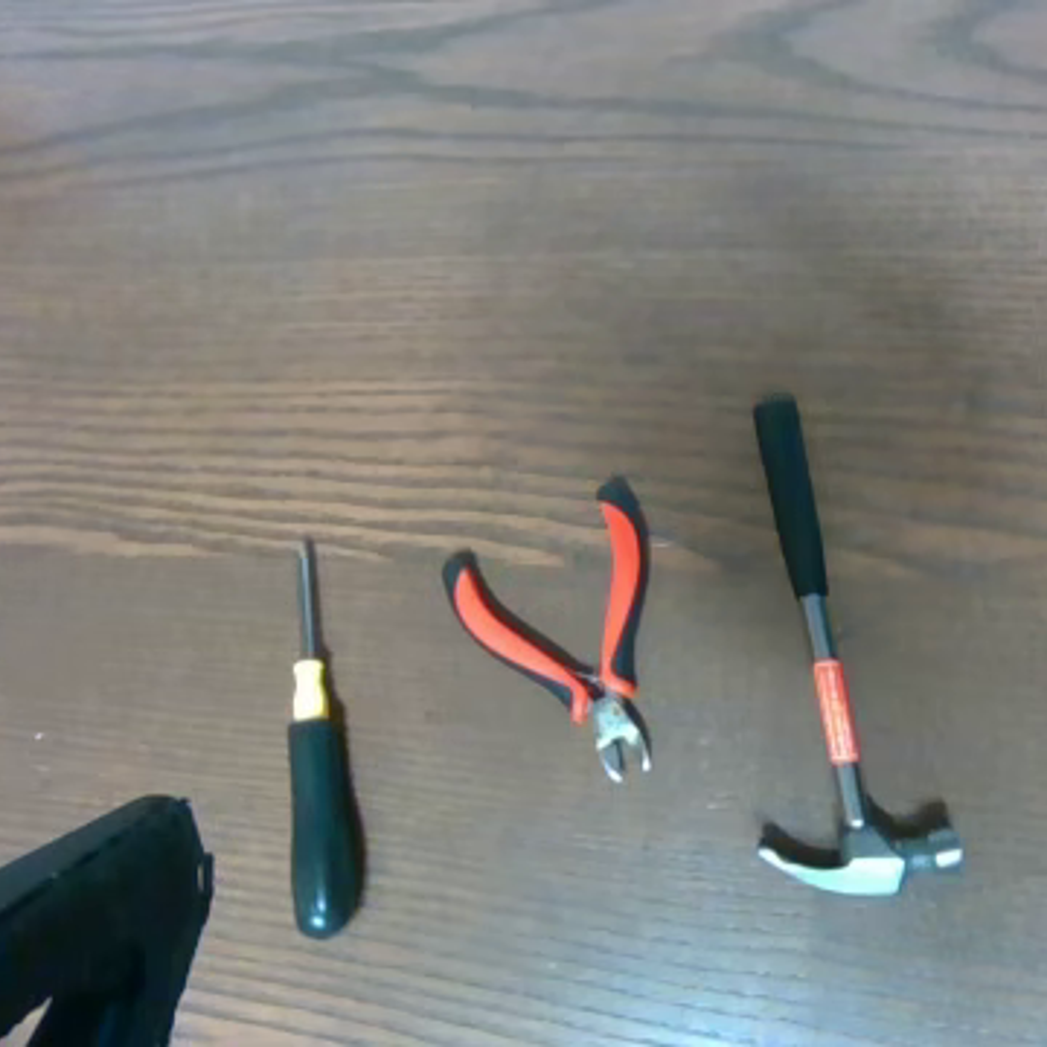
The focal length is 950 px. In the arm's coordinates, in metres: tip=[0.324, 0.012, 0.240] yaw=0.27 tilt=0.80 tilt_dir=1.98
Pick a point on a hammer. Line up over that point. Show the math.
Hammer: at (885, 847)
Going straight down, the gripper lands at: (759, 853)
Gap right in the image ~ 0.042 m
Gap up in the image ~ 0.002 m
Image right, in the arm's axes = (cos(yaw), sin(yaw)) = (cos(0.27), sin(0.27)) = (0.964, 0.267)
Image up, in the arm's axes = (-sin(yaw), cos(yaw)) = (-0.267, 0.964)
Move = gap right * image right + gap up * image up = 0.042 * (0.964, 0.267) + 0.002 * (-0.267, 0.964) = (0.040, 0.013) m
Target = tip + move = (0.324, 0.012) + (0.040, 0.013) = (0.364, 0.025) m
Distance to move = sqrt(0.040**2 + 0.013**2) = 0.042 m
Lined up before moving (within 0.02 m)? 0.042 >= 0.02, so no
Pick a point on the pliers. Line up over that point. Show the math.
Pliers: at (594, 693)
Going straight down, the gripper lands at: (759, 853)
Gap right in the image ~ -0.059 m
Gap up in the image ~ 0.056 m
Image right, in the arm's axes = (cos(yaw), sin(yaw)) = (cos(0.27), sin(0.27)) = (0.964, 0.267)
Image up, in the arm's axes = (-sin(yaw), cos(yaw)) = (-0.267, 0.964)
Move = gap right * image right + gap up * image up = -0.059 * (0.964, 0.267) + 0.056 * (-0.267, 0.964) = (-0.072, 0.038) m
Target = tip + move = (0.324, 0.012) + (-0.072, 0.038) = (0.252, 0.050) m
Distance to move = sqrt((-0.072)**2 + 0.038**2) = 0.081 m
Lined up before moving (within 0.02 m)? 0.081 >= 0.02, so no
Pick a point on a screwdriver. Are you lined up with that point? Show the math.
Screwdriver: at (324, 833)
Going straight down, the gripper lands at: (759, 853)
Gap right in the image ~ -0.157 m
Gap up in the image ~ 0.005 m
Image right, in the arm's axes = (cos(yaw), sin(yaw)) = (cos(0.27), sin(0.27)) = (0.964, 0.267)
Image up, in the arm's axes = (-sin(yaw), cos(yaw)) = (-0.267, 0.964)
Move = gap right * image right + gap up * image up = -0.157 * (0.964, 0.267) + 0.005 * (-0.267, 0.964) = (-0.153, -0.037) m
Target = tip + move = (0.324, 0.012) + (-0.153, -0.037) = (0.171, -0.025) m
Distance to move = sqrt((-0.153)**2 + (-0.037)**2) = 0.157 m
Lined up (within 0.02 m)? 0.157 >= 0.02, so no
